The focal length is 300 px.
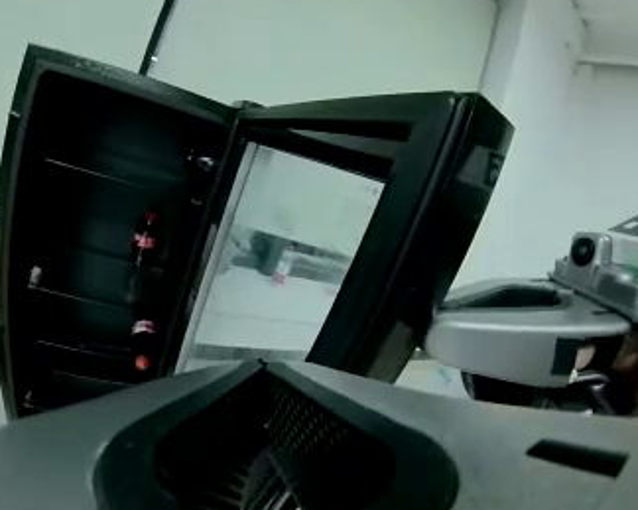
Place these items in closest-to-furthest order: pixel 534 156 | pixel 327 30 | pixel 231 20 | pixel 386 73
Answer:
pixel 231 20, pixel 327 30, pixel 386 73, pixel 534 156

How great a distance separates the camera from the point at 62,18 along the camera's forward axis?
60.9cm

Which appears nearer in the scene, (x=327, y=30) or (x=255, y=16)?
(x=255, y=16)

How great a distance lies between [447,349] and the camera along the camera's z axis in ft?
0.48

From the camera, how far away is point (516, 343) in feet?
0.42

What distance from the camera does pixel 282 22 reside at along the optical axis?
1.01 m

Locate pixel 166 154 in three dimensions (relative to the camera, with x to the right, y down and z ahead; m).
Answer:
(-0.367, -0.242, 0.630)

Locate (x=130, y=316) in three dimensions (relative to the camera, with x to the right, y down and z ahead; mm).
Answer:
(-531, 190, 747)

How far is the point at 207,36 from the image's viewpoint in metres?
0.91

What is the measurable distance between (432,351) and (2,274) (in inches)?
23.81

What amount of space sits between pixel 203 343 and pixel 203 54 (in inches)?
41.81

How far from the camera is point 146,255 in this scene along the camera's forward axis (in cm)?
67.9

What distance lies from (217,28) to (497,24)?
1779 mm

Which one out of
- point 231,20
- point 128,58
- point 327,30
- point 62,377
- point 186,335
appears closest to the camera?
point 186,335

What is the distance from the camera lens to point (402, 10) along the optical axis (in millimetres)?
1209

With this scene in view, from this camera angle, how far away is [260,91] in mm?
1099

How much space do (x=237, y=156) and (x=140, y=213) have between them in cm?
42.9

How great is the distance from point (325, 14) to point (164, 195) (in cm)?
108.3

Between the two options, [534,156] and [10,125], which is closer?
[10,125]

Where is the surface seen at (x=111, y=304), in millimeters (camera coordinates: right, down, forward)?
(-572, 153, 707)

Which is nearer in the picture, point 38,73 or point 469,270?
point 38,73

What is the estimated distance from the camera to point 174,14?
820mm
